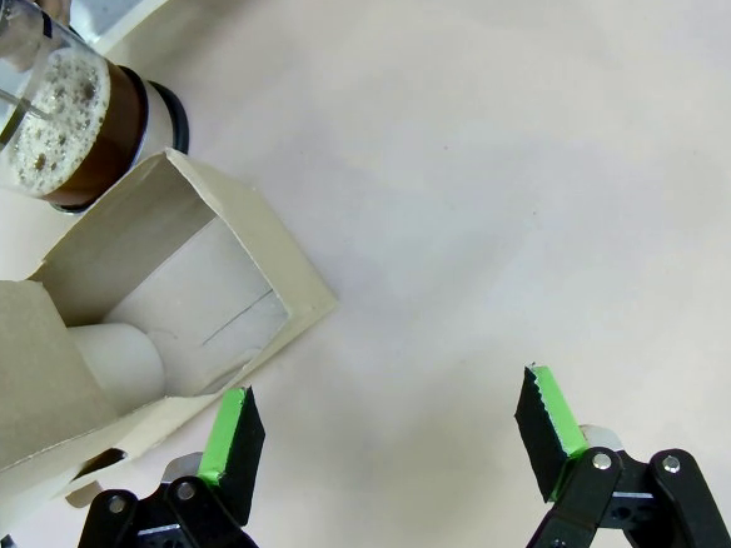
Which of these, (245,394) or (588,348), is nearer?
(245,394)

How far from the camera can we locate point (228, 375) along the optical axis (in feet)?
0.835

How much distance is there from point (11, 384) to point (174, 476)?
0.259 feet

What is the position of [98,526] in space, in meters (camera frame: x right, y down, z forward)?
(-0.058, 0.055, 0.076)

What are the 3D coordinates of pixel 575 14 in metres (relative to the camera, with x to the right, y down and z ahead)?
(0.132, -0.163, 0.232)

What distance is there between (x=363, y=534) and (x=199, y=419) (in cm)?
12.2

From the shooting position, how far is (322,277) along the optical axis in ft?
0.820

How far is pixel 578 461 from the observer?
0.296 feet

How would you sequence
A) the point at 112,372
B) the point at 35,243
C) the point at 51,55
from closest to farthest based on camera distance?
the point at 51,55 → the point at 112,372 → the point at 35,243

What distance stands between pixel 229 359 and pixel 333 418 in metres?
0.070

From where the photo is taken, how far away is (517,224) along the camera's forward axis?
0.234m

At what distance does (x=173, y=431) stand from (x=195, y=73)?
23.3cm

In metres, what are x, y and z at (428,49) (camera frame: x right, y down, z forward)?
(0.038, -0.133, 0.245)

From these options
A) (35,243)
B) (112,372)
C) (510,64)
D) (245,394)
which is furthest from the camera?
(35,243)

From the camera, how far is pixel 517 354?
9.12 inches

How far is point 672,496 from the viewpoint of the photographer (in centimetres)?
7.2

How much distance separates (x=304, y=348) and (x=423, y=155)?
0.126 m

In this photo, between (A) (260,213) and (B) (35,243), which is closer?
(A) (260,213)

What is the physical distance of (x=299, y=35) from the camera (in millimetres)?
258

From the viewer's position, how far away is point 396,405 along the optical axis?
9.48 inches

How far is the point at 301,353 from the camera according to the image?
9.84 inches

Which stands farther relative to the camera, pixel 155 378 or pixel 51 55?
pixel 155 378

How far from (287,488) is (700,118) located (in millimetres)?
342
